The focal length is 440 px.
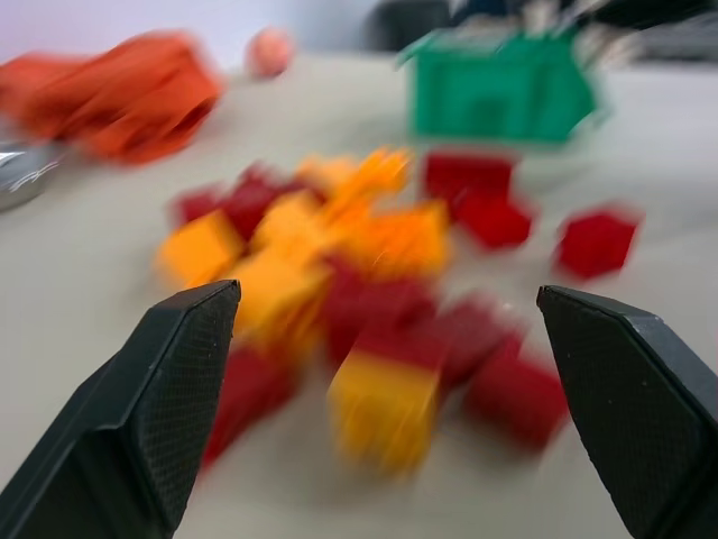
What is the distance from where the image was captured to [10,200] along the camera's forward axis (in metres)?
0.353

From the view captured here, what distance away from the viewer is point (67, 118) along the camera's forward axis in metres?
0.407

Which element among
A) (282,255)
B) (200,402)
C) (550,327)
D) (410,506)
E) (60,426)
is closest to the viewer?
(60,426)

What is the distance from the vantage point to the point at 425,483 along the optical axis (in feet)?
0.485

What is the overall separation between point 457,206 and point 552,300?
0.615 feet

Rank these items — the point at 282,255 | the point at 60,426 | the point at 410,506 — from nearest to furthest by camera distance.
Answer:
1. the point at 60,426
2. the point at 410,506
3. the point at 282,255

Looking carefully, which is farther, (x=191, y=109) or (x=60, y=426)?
(x=191, y=109)

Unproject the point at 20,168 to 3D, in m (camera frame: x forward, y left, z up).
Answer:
(0.365, 0.283, 0.086)

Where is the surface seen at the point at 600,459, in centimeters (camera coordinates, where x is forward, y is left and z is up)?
(7.5, -4.1, -3.2)

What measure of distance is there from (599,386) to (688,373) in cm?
1.6

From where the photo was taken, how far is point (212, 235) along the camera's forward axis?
232 mm

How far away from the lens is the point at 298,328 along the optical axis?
188mm

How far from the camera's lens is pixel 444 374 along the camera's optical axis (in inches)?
6.27

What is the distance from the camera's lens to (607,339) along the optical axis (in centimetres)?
7.5

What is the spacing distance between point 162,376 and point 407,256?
0.558ft

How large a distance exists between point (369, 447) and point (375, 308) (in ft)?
0.171

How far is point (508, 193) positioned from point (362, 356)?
0.182 metres

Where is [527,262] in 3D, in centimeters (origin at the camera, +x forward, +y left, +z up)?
(25.1, -9.6, 0.5)

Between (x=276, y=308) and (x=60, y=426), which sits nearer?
(x=60, y=426)

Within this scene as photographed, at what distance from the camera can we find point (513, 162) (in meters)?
0.283

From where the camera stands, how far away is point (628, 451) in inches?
2.70

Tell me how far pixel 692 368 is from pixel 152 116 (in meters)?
0.454

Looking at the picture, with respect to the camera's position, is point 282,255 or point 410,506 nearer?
point 410,506
